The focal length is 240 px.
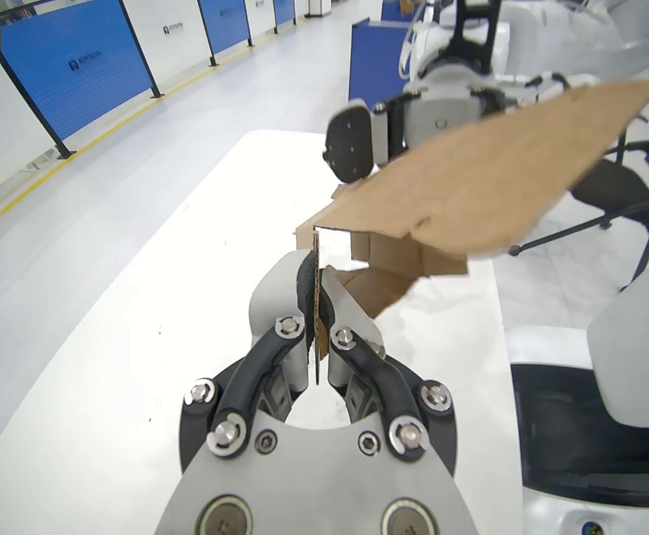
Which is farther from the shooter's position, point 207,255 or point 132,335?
point 207,255

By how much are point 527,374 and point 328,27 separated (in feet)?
23.34

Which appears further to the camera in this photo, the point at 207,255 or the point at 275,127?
the point at 275,127

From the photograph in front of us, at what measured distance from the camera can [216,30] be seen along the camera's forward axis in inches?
134.91

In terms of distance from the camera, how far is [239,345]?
32.1cm

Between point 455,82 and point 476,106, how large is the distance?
0.128 feet

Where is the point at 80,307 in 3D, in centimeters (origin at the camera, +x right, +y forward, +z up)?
(-123.2, 120.0, -17.4)

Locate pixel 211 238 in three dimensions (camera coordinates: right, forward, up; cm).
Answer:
(-19.1, 44.0, 6.5)

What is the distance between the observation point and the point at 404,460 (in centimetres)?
5.4

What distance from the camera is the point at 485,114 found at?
0.525 feet

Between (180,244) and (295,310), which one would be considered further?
(180,244)

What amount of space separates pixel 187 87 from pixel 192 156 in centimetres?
191.9

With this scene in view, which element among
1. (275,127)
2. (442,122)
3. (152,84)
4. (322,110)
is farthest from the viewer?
(152,84)

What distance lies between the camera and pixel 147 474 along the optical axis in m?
0.24

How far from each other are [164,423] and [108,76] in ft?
12.07

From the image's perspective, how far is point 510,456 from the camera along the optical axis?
23.5 centimetres

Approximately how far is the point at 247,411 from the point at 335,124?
18.7cm

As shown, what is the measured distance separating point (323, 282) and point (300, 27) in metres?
7.42

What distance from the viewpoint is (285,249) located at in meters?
0.42

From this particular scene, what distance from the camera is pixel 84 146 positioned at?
2.26 m

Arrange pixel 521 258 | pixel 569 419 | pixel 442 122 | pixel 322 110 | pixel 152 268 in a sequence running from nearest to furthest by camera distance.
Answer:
pixel 442 122 → pixel 152 268 → pixel 569 419 → pixel 521 258 → pixel 322 110

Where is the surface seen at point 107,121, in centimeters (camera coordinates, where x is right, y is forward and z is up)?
(-227.7, 247.3, 166.5)

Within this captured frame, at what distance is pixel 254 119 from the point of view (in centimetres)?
242.4
